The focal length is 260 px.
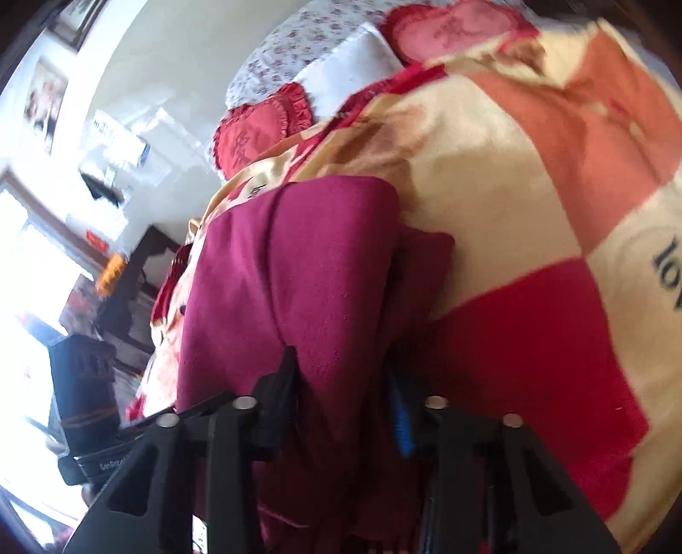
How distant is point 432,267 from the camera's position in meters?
0.119

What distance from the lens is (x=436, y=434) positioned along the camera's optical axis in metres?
0.065

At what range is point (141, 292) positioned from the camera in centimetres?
197.9

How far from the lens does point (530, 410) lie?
0.267 ft

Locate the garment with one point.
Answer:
(307, 264)

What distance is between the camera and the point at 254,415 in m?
0.074

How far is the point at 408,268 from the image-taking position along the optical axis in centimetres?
11.5

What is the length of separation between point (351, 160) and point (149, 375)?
0.556m

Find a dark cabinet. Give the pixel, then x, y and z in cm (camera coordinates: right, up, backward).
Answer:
(132, 273), at (-132.9, 8.5, -127.8)

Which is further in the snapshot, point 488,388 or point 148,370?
point 148,370

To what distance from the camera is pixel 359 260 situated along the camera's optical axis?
0.106m

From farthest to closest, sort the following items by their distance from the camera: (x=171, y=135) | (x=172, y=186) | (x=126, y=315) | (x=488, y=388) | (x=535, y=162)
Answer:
(x=172, y=186), (x=126, y=315), (x=171, y=135), (x=535, y=162), (x=488, y=388)

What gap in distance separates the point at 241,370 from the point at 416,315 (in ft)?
0.358

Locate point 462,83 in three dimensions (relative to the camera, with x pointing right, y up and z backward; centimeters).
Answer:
(11.0, 18.5, -16.7)

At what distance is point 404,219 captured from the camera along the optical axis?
14.5 centimetres

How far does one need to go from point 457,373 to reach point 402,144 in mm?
161

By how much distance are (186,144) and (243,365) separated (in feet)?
4.914

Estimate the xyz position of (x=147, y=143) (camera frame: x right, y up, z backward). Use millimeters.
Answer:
(-1128, 830, -1035)

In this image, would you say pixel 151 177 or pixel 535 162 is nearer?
pixel 535 162
